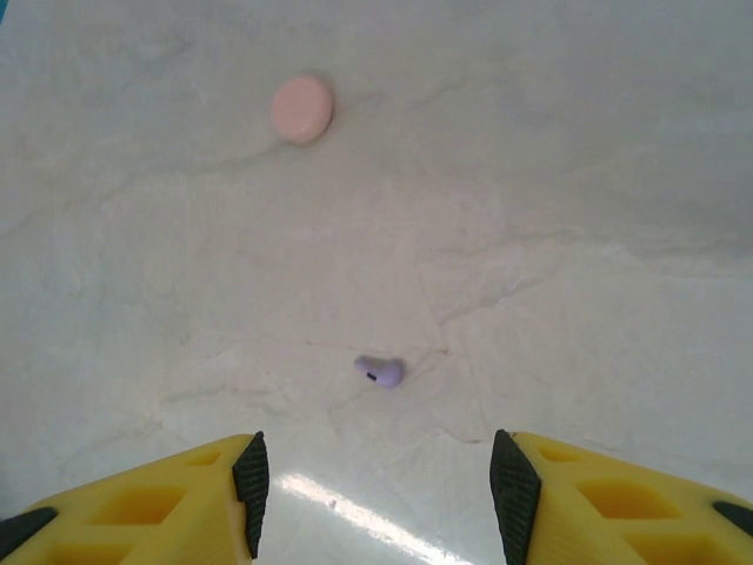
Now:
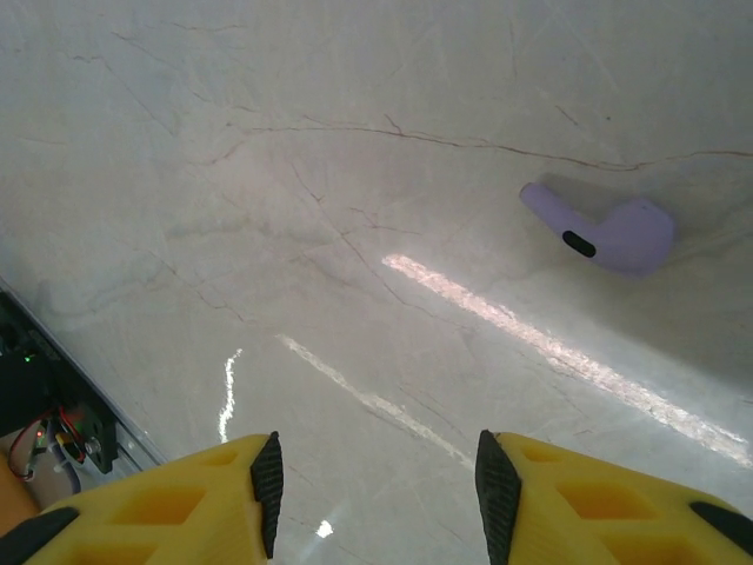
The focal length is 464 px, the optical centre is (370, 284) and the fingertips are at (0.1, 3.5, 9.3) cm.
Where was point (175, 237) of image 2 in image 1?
[168, 401]
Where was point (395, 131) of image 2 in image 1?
[307, 342]
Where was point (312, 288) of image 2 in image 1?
[258, 420]
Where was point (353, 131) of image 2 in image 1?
[288, 341]
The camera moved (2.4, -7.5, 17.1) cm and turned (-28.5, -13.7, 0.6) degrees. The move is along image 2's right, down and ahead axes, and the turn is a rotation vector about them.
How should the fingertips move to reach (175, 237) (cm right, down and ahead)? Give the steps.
In image 1: (168, 401)
Lens distortion: small
Without the rotation = (168, 401) rotated by (28.5, 13.7, -0.6) degrees = (291, 166)
Parallax in x = 291 - 175 = 116 px
Pixels from centre = 291 - 370 = -79 px
Depth = (focal length * move right - pixels from centre * move ahead) / parallax = (464 * 2.4 - (-79) * 17.1) / 116 = (1113.6 - (-1350.9)) / 116 = 2464.5 / 116 = 21.2 cm
Right of the camera = (x - centre x) * depth / focal length = (175 - 370) * 21.2 / 464 = -8.9 cm
Down from the camera = (y - centre y) * depth / focal length = (237 - 284) * 21.2 / 464 = -2.1 cm
Offset = (right, down, depth) - fingertips = (-8.9, -2.1, 21.2) - (0.1, 3.5, 9.3) = (-9.0, -5.6, 11.9) cm
Is that point where the fingertips would close? no
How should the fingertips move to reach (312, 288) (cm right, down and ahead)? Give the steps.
In image 1: (258, 420)
Lens distortion: small
Without the rotation = (258, 420) rotated by (28.5, 13.7, -0.6) degrees = (374, 183)
Parallax in y = 183 - 288 = -105 px
Pixels from centre = 183 - 284 = -101 px
Depth = (focal length * move down - pixels from centre * move ahead) / parallax = (464 * (-7.5) - (-101) * 17.1) / (-105) = (-3480 - (-1727.1)) / (-105) = -1752.9 / (-105) = 16.7 cm
Right of the camera = (x - centre x) * depth / focal length = (312 - 370) * 16.7 / 464 = -2.1 cm
Down from the camera = (y - centre y) * depth / focal length = (288 - 284) * 16.7 / 464 = 0.1 cm
Offset = (right, down, depth) - fingertips = (-2.1, 0.1, 16.7) - (0.1, 3.5, 9.3) = (-2.2, -3.4, 7.4) cm
Is that point where the fingertips would close? no
